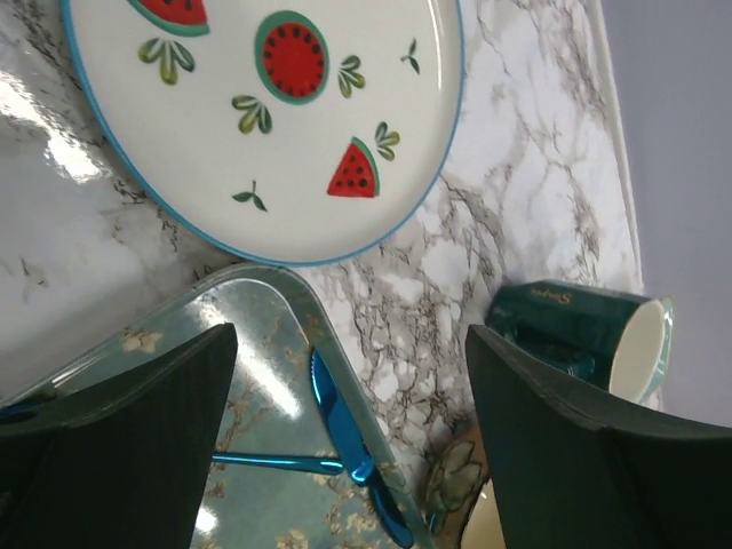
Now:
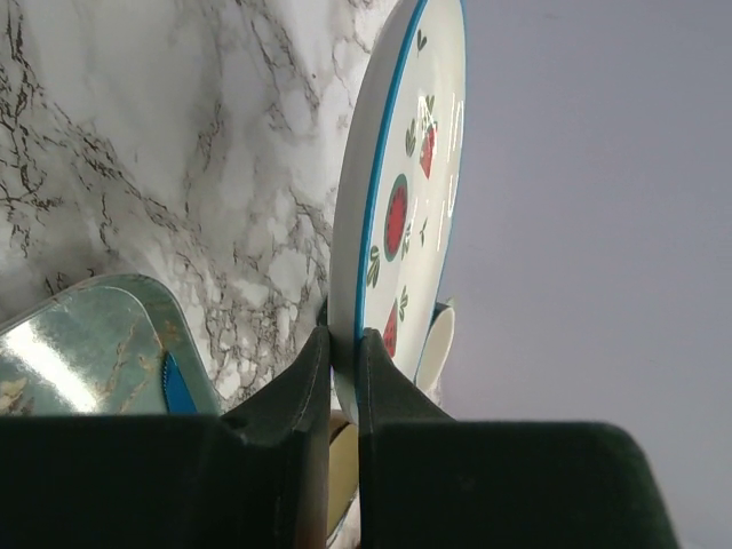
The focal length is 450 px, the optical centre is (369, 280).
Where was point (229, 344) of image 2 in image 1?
[382, 343]
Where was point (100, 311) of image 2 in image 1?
[244, 303]
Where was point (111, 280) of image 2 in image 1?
[247, 271]
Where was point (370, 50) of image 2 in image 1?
[526, 5]
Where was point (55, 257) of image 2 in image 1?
[200, 251]
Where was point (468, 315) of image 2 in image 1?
[697, 318]
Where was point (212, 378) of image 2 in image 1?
[365, 377]
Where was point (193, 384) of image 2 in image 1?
[344, 382]
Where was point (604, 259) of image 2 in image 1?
out of view
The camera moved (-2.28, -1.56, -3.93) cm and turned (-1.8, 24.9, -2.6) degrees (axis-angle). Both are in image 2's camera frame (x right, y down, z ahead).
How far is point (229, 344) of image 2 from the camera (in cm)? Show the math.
Same point in image 1: (382, 343)
Lens distortion: small
With the camera's turn undone = (382, 343) rotated by (1.8, -24.9, 2.6) degrees = (173, 329)
Disparity in x = 173 - 229 = -56 px
Pixels from centre = 173 - 369 = -196 px
Depth = (focal length * move right - pixels from centre * move ahead) / disparity = (450 * (-2.28) - (-196) * (-3.93)) / (-56) = (-1026 - 770.28) / (-56) = -1796.28 / (-56) = 32.1 cm
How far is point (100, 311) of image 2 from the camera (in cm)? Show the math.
Same point in image 1: (244, 303)
Lens distortion: small
With the camera's turn undone = (244, 303) rotated by (1.8, -24.9, 2.6) degrees = (-15, 280)
Disparity in x = -15 - 100 = -115 px
Pixels from centre = -15 - 369 = -384 px
Depth = (focal length * move right - pixels from centre * move ahead) / disparity = (450 * (-2.28) - (-384) * (-3.93)) / (-115) = (-1026 - 1509.12) / (-115) = -2535.12 / (-115) = 22.0 cm
